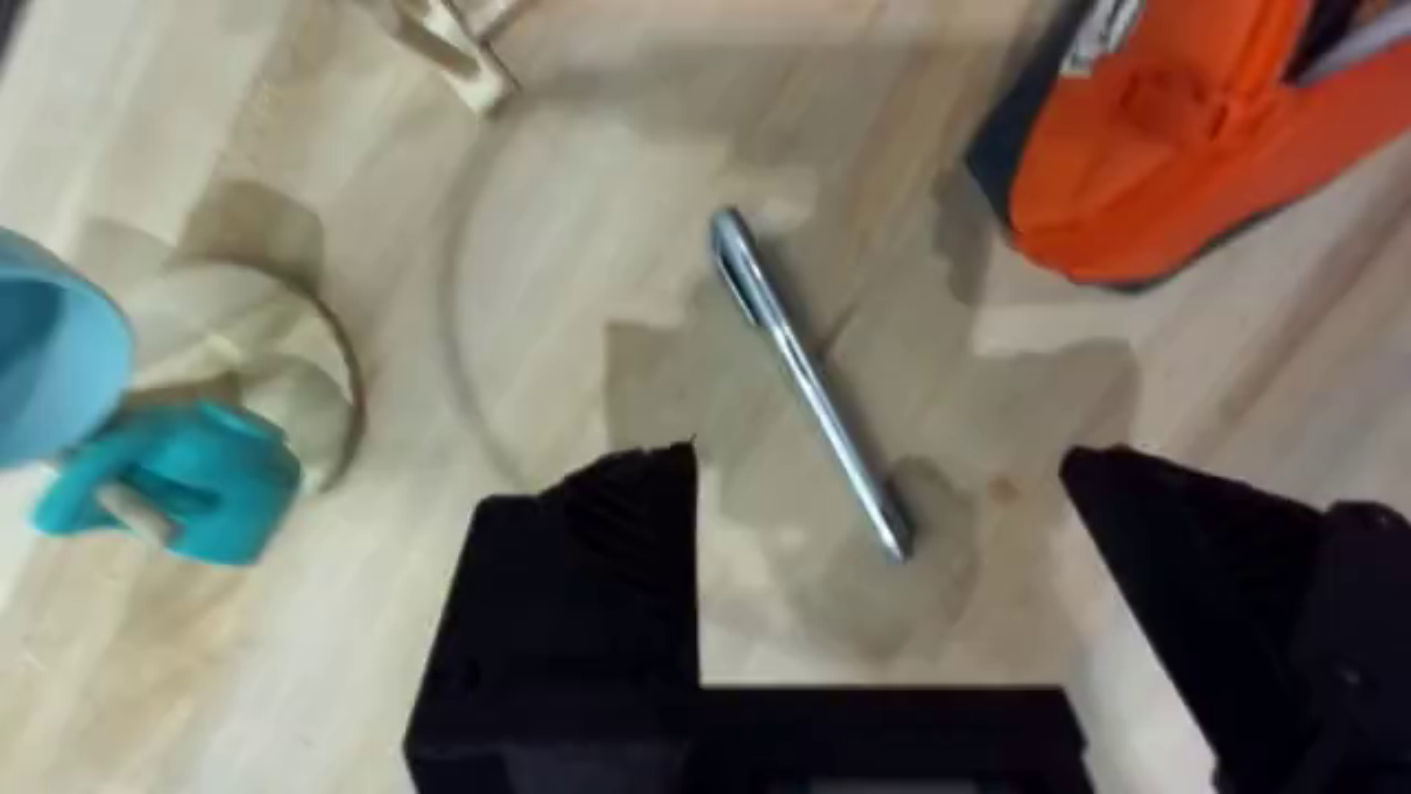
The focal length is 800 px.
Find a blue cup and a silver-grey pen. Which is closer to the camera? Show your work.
Blue cup: pixel (67, 334), depth ≈ 20.9 cm
Silver-grey pen: pixel (733, 241), depth ≈ 27.4 cm
Comparison: 20.9 < 27.4
Closer to the camera: blue cup
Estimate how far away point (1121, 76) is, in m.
0.205
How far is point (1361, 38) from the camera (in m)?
0.168
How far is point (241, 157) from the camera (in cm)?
29.7
